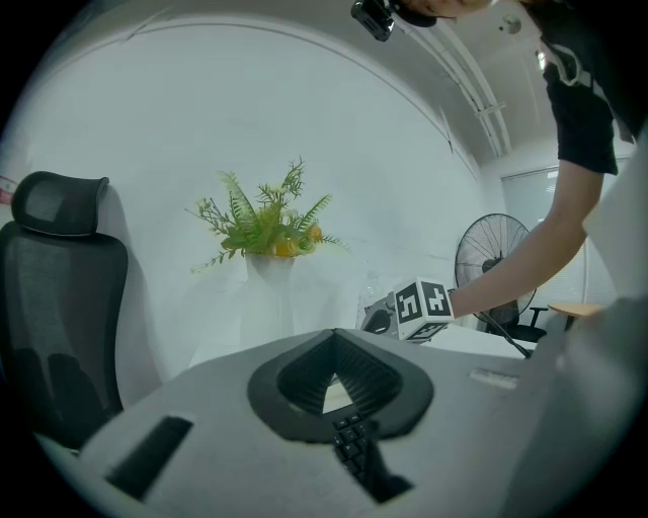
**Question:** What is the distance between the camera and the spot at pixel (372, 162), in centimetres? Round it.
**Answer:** 51 centimetres

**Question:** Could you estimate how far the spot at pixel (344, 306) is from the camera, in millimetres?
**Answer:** 445 millimetres

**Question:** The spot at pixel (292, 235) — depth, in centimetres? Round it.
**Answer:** 19 centimetres

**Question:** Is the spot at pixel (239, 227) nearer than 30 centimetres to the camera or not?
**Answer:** Yes

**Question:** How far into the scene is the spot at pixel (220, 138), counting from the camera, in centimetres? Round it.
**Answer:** 29 centimetres

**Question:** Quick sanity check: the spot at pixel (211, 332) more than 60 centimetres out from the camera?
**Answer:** No

